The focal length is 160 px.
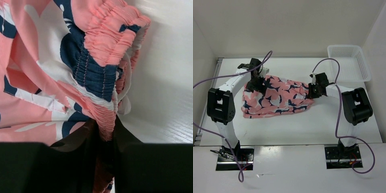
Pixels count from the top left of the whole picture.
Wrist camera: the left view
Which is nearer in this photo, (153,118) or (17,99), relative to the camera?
(153,118)

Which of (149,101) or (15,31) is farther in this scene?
(149,101)

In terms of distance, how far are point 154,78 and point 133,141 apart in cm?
7.1

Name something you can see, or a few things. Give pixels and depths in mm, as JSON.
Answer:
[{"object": "waistband", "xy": [108, 44], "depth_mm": 88}]

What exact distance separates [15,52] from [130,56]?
3.45 inches

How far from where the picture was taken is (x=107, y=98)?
0.091m

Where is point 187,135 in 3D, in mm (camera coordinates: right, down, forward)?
(82, 35, 135)

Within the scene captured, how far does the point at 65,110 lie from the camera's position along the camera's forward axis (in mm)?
156

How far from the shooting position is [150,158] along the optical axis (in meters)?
0.031

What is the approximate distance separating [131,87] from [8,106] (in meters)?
0.142

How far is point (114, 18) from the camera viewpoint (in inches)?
3.50

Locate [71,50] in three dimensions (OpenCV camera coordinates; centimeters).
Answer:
(-1.6, -2.8, 9.9)

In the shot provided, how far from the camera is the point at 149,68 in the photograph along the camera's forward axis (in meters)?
0.130

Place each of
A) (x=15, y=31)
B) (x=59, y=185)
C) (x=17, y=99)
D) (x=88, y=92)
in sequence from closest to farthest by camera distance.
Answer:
(x=59, y=185) → (x=88, y=92) → (x=15, y=31) → (x=17, y=99)

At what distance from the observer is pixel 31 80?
0.138 m

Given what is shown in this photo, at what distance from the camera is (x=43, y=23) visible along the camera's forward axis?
0.337ft

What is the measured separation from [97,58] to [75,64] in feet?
0.051

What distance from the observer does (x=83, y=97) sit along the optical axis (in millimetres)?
99
